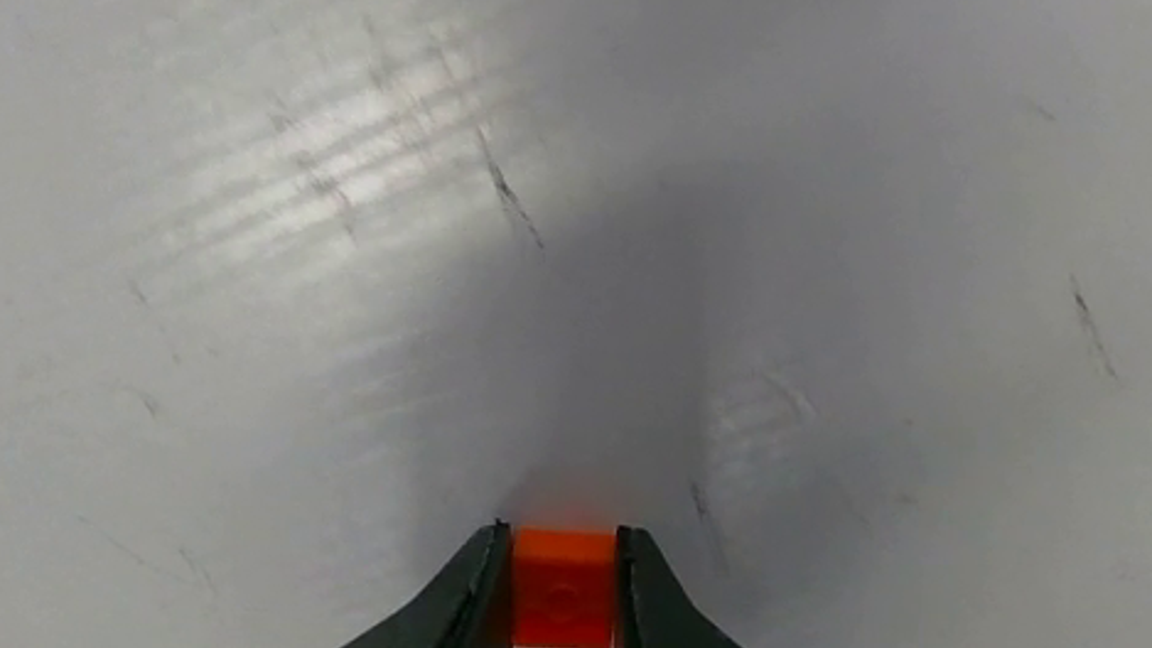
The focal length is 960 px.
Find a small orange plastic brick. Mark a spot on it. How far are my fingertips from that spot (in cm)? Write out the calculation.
Where the fingertips would meet: pixel (562, 547), depth ~ 14.9 cm
Small orange plastic brick: pixel (563, 573), depth ~ 14.2 cm
Ahead = object depth - fingertip depth = 14.2 - 14.9 = -0.7 cm
Right of the fingertips ~ 0.0 cm
Down from the fingertips ~ 0.3 cm
Distance = sqrt(ahead**2 + right**2 + down**2) = sqrt((-0.7)**2 + 0.0**2 + 0.3**2) = 0.8 cm
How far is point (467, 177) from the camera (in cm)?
13.3
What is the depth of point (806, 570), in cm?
15.4
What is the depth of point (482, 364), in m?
0.14
